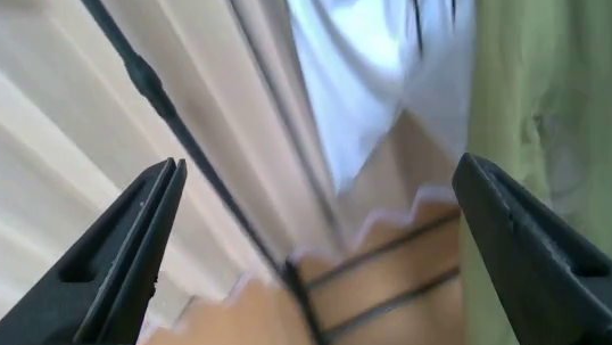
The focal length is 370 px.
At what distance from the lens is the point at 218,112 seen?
0.832m

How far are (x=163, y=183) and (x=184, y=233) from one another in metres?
0.883

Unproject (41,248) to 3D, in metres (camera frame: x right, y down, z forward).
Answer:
(-0.590, 0.170, 0.799)

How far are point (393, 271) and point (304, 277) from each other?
0.274 m

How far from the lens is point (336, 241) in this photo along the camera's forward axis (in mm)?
1162

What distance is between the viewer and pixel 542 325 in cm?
11.1

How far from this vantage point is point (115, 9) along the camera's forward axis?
605 millimetres

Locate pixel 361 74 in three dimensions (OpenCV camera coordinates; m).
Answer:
(0.104, -0.188, 0.726)

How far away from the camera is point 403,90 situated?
69.0cm

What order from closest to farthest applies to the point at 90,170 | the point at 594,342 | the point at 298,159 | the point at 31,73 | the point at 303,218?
1. the point at 594,342
2. the point at 31,73
3. the point at 90,170
4. the point at 298,159
5. the point at 303,218

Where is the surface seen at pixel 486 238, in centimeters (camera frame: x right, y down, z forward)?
(6.9, 2.5, 14.5)

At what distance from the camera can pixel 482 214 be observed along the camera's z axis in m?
0.147

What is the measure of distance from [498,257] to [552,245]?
0.022 meters

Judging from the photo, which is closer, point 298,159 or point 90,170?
point 90,170

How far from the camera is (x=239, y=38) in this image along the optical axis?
666 mm

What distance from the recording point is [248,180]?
3.177ft

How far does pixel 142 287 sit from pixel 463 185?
13.2 cm

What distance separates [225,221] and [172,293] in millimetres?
342

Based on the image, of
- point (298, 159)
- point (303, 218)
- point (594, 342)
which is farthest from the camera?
point (303, 218)

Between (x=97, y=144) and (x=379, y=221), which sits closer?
(x=97, y=144)

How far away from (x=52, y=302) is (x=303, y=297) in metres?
1.096

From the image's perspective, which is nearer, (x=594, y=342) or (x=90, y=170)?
(x=594, y=342)

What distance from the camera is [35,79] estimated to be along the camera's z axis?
611 millimetres
